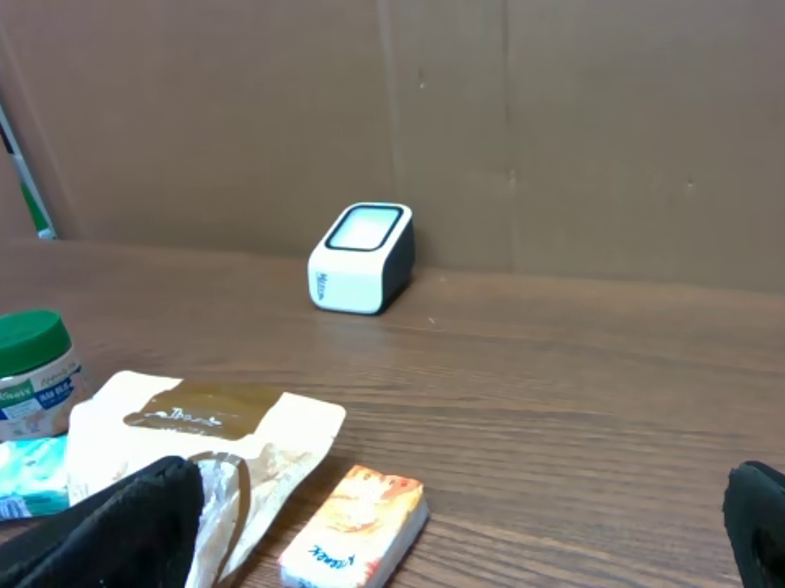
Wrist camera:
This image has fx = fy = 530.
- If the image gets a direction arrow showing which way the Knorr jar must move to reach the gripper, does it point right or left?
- right
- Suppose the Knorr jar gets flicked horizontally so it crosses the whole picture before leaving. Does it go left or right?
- right
